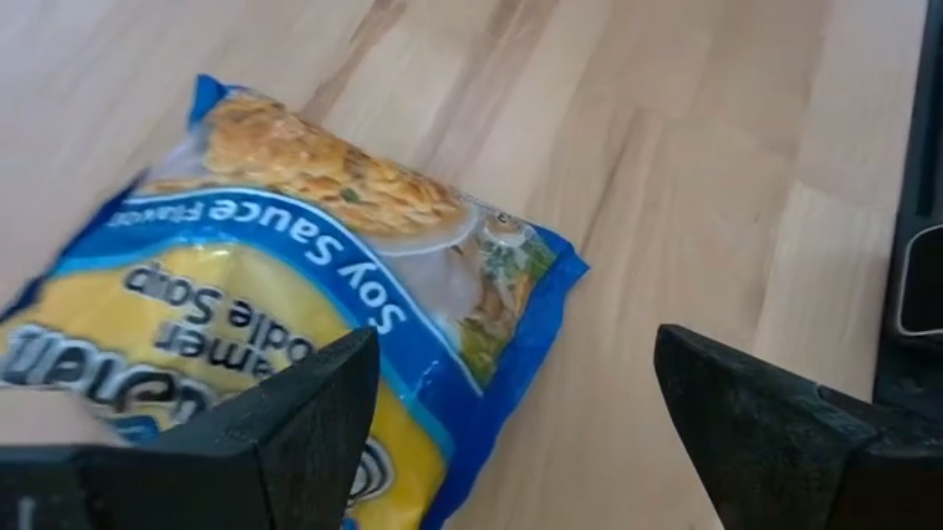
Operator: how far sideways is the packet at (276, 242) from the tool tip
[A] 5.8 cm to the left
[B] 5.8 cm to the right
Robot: A
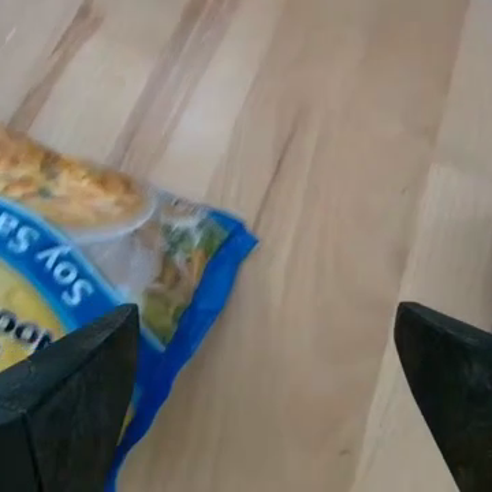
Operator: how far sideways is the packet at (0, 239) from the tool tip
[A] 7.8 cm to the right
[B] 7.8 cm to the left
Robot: B
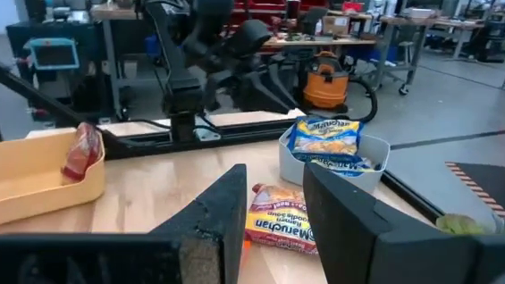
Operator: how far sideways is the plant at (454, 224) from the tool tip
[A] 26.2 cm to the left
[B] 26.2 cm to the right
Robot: B
